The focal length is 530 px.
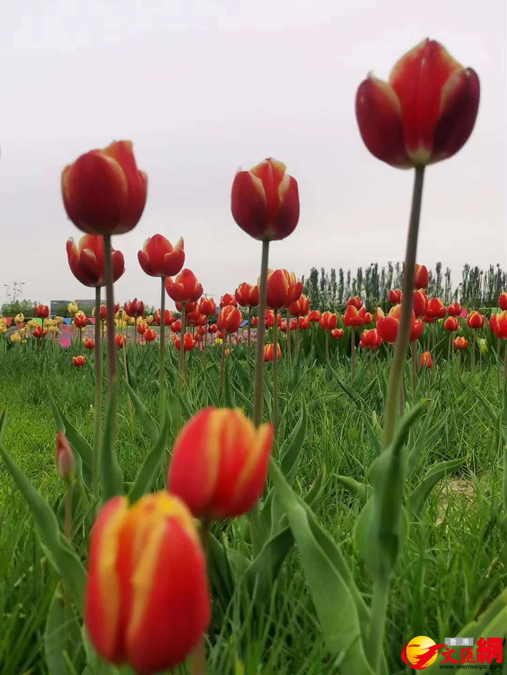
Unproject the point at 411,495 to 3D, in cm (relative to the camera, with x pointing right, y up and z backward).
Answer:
(42, -42, -143)

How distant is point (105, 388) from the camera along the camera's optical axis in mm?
3674

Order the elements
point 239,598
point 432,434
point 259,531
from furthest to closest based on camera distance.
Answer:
point 432,434 → point 259,531 → point 239,598

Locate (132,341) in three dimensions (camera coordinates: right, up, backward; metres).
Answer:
(-1.64, -0.05, -7.26)

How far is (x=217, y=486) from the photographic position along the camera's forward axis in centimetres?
52

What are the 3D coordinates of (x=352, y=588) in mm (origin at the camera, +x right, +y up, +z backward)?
(158, -402, -854)

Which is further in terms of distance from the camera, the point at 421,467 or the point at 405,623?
the point at 421,467

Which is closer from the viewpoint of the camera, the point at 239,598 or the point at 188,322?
the point at 239,598

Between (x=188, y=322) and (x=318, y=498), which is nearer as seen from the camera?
(x=318, y=498)

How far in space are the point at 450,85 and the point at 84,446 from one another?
1139 millimetres

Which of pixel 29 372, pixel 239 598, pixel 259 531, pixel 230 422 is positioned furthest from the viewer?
pixel 29 372

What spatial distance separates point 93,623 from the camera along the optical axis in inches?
16.1

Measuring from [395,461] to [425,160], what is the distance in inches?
17.1

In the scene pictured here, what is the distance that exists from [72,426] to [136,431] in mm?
1341

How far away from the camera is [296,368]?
9.78ft

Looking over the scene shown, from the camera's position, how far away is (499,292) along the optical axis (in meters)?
13.1

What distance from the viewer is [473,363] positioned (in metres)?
4.84

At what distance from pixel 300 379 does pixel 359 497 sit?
139 cm

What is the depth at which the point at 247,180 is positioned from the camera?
1073 mm

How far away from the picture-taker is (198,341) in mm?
5562

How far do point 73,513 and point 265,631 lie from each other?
2.24ft

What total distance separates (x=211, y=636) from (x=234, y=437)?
0.71 metres

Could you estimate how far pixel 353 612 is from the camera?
0.79 meters
